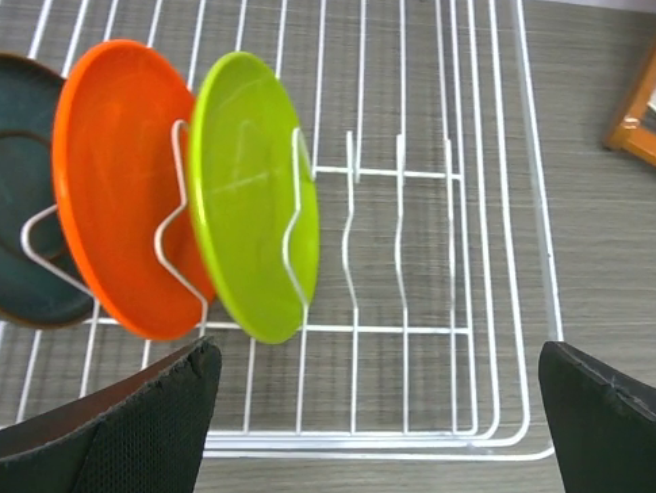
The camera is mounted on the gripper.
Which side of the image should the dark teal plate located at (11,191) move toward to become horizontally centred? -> right
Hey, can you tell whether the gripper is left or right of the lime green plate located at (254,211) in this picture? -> right
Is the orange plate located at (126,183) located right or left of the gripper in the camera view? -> left
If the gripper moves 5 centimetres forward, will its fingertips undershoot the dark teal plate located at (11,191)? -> yes
